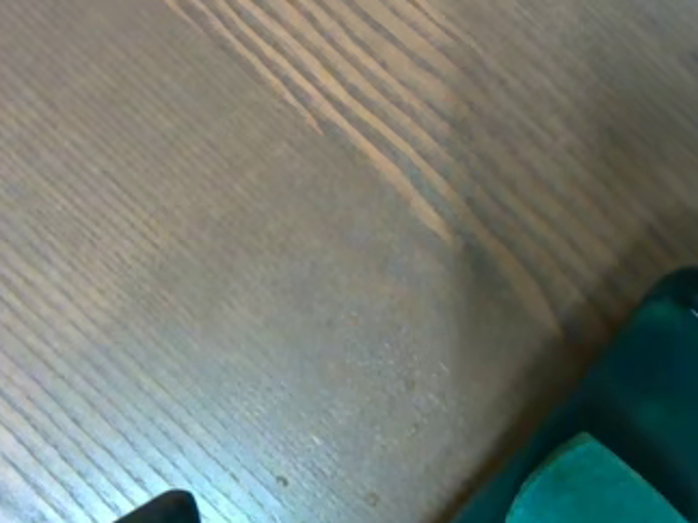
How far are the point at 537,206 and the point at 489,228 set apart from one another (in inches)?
0.95

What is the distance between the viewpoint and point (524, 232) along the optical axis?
0.302 metres

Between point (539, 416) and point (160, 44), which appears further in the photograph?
point (160, 44)

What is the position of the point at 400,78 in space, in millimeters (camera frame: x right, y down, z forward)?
(24, -81, 317)

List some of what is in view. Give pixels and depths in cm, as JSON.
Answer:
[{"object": "counter", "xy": [221, 219], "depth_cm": 30.6}]

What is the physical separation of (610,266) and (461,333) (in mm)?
74

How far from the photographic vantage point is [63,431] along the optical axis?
0.953ft

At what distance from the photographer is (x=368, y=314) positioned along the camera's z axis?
0.296 meters

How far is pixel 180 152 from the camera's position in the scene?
0.312 meters

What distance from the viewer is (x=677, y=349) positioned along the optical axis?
0.931 ft

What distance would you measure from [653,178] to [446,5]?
0.125 meters

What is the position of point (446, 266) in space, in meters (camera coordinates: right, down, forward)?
(0.042, 0.002, 0.299)

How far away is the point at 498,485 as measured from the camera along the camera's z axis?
275 mm

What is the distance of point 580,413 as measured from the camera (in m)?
0.280

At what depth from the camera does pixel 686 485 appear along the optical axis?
0.898 feet

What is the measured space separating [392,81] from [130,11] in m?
0.114
